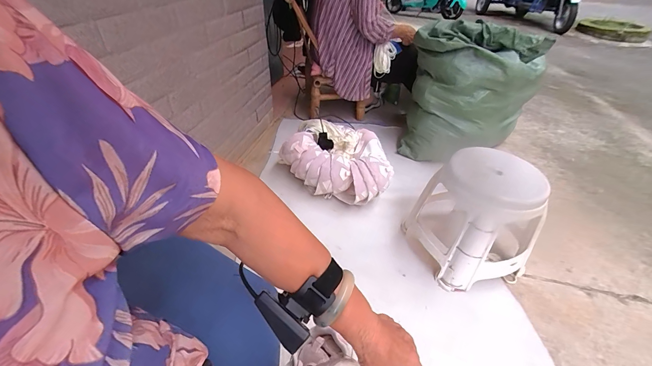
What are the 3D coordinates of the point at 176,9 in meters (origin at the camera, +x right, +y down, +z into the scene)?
(-0.383, -0.445, 0.754)

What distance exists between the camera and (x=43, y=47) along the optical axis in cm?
13.6

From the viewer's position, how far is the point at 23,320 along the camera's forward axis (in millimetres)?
124

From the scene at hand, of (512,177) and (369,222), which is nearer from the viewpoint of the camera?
(512,177)

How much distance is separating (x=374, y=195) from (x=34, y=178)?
3.002ft

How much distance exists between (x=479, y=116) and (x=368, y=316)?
3.503ft

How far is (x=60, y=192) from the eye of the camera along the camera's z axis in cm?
15.1

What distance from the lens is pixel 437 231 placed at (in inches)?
38.61

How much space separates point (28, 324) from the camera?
0.126 meters

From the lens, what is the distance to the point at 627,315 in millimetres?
803

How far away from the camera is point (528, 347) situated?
71.5 cm

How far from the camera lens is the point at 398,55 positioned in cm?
141.2

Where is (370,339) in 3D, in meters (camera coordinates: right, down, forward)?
(0.047, 0.165, 0.310)

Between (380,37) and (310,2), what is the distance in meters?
1.565

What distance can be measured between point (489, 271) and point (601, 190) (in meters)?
0.866

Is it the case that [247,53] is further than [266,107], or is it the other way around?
[266,107]

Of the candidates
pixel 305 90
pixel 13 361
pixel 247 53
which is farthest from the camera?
pixel 305 90

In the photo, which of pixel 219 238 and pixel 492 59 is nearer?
pixel 219 238

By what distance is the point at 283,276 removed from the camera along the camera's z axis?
301 mm

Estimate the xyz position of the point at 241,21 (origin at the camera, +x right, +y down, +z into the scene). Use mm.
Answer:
(-301, -580, 1055)

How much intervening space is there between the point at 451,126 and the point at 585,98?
65.42 inches

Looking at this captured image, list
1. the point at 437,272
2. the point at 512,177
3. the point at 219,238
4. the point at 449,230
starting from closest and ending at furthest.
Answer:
the point at 219,238 < the point at 512,177 < the point at 437,272 < the point at 449,230

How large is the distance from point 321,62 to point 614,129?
1782 mm
